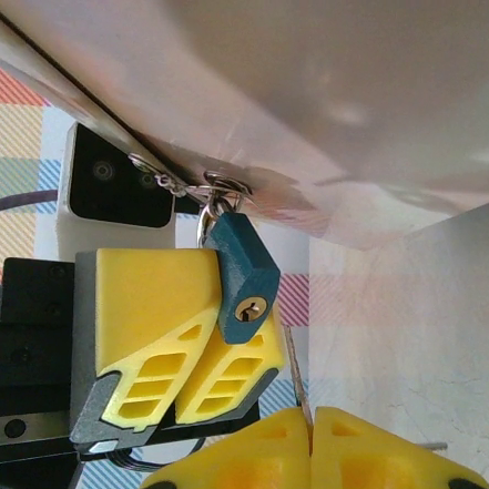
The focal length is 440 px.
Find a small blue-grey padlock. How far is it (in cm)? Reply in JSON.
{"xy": [250, 274], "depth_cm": 9.9}
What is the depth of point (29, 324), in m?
0.146
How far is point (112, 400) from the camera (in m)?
0.116
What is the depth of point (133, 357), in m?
0.104
